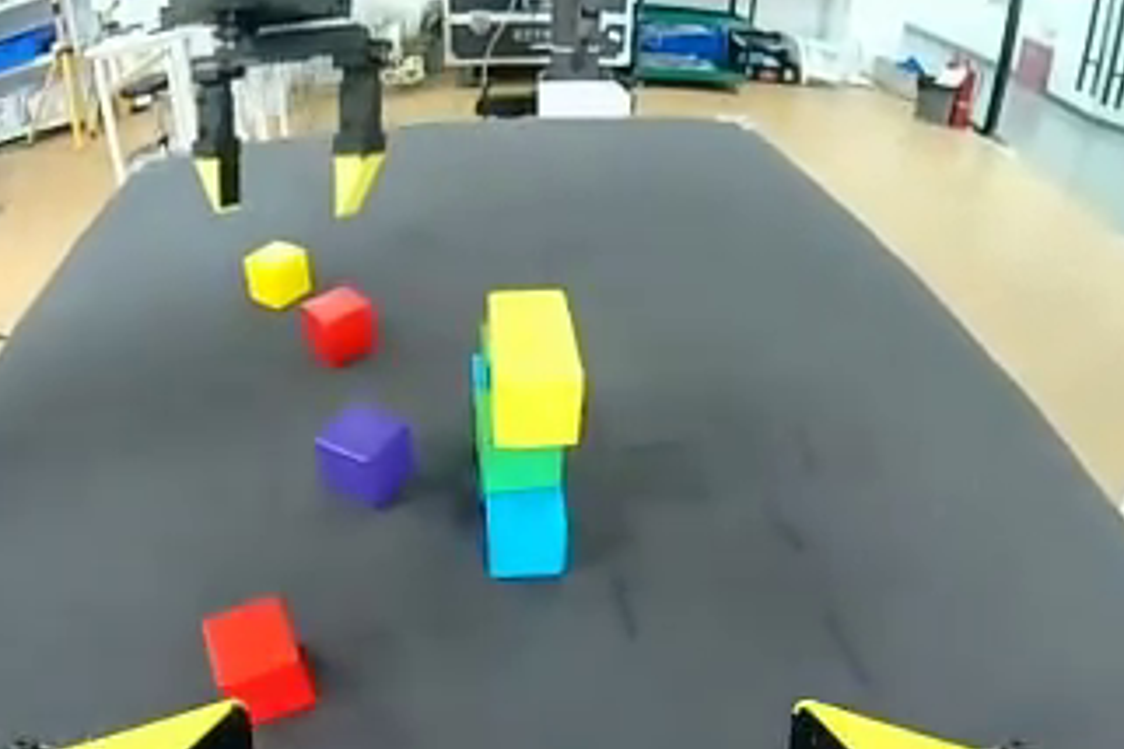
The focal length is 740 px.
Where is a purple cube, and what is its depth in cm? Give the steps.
Position in the image: (365, 453)
Edge pixels: (365, 407), (365, 502)
Apparent size = 502 - 407 = 95 px
Actual size ≈ 4.2 cm
Distance from the camera = focal length × actual size / apparent size = 740 × 4.2 / 95 = 32.7 cm
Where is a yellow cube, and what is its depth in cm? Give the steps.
Position in the image: (537, 372)
Edge pixels: (492, 373), (579, 364)
Apparent size = √((579 - 492)² + (373 - 364)²) = 87 px
Actual size ≈ 3.0 cm
Distance from the camera = focal length × actual size / apparent size = 740 × 3.0 / 87 = 25.5 cm
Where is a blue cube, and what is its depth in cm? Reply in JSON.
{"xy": [530, 540], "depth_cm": 28.9}
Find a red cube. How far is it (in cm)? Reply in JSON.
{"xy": [257, 656], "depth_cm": 23.0}
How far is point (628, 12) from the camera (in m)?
3.483
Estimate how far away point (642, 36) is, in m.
3.685
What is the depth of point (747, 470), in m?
0.348
